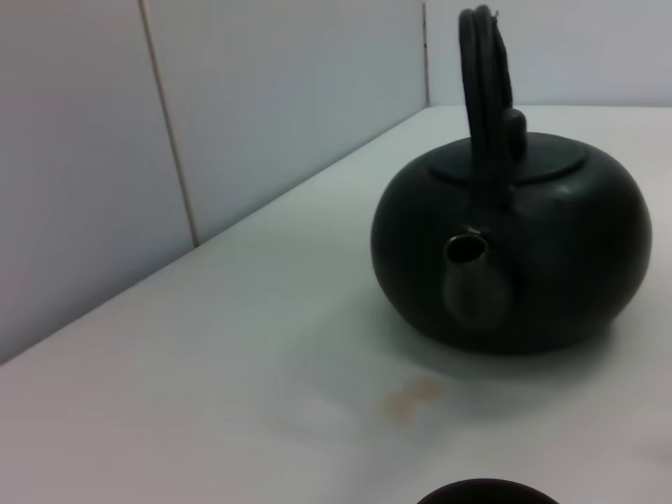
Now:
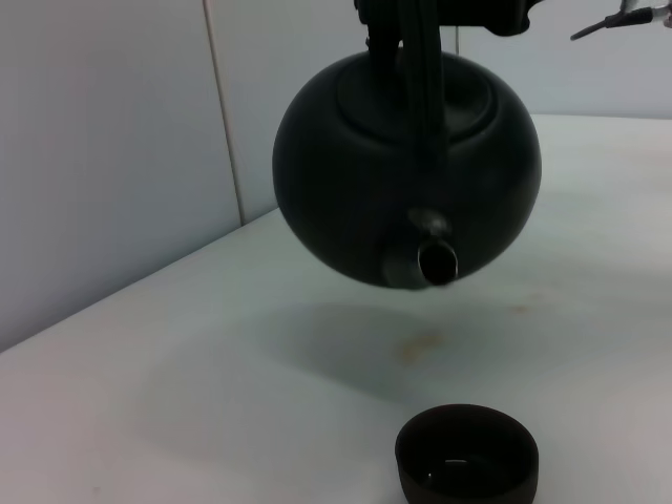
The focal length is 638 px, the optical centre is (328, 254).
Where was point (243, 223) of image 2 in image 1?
[196, 243]
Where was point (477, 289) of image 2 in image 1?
hidden
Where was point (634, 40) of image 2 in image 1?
[616, 22]
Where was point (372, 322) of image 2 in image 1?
[353, 370]
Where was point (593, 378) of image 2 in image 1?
[629, 439]
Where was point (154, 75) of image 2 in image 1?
[79, 78]
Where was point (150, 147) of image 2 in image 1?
[79, 164]
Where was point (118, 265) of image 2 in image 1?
[46, 305]
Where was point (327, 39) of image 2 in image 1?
[283, 30]
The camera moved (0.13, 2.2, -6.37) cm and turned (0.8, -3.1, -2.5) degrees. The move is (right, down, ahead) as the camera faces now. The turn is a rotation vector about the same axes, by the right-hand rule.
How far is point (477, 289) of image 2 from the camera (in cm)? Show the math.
In image 1: hidden, so can't triangulate
Depth ≈ 39.9 cm
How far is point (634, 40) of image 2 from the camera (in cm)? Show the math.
In image 1: (616, 22)
Lens distortion: small
Corrected for the turn = (616, 22) rotated by (-0.8, 3.1, 2.5) degrees = (667, 40)
Disparity in x = 667 − 634 = 33 px
Pixels from centre = 667 − 328 = 339 px
Depth = (focal length × move right − pixels from centre × move ahead) ÷ disparity = (638 × 0.13 − 339 × (-6.37)) ÷ 33 = (82.94 − (-2159.43)) ÷ 33 = 2242.37 ÷ 33 = 68.0 cm
